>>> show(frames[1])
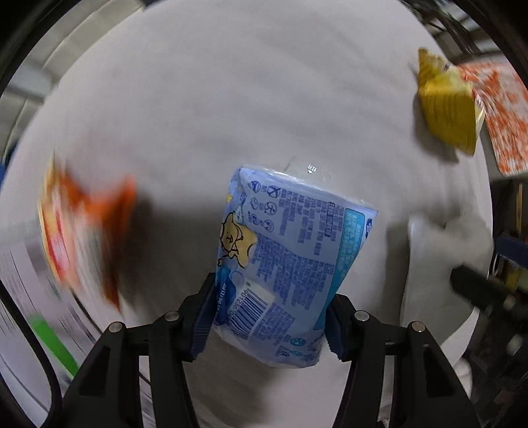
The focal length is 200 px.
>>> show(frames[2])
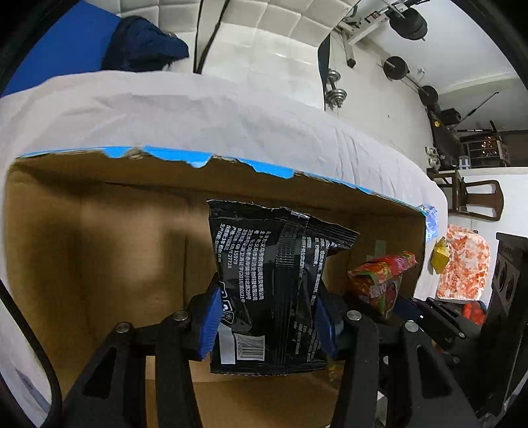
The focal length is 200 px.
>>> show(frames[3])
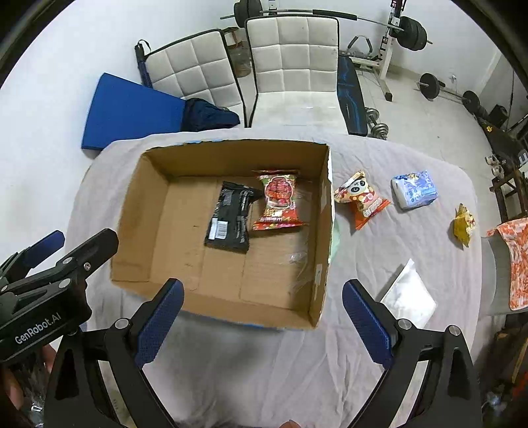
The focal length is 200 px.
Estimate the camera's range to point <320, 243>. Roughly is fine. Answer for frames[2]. 0.10 m
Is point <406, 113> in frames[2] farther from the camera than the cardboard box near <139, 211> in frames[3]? Yes
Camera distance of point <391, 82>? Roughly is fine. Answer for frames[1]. 0.10 m
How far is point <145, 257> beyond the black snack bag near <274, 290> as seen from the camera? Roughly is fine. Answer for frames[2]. 0.06 m
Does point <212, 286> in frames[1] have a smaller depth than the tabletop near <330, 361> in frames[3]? Yes
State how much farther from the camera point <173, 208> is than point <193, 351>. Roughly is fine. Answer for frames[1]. 0.04 m
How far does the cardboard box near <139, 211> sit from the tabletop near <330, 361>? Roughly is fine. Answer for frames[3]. 0.44 m
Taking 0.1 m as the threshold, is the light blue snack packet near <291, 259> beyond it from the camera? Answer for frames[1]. No
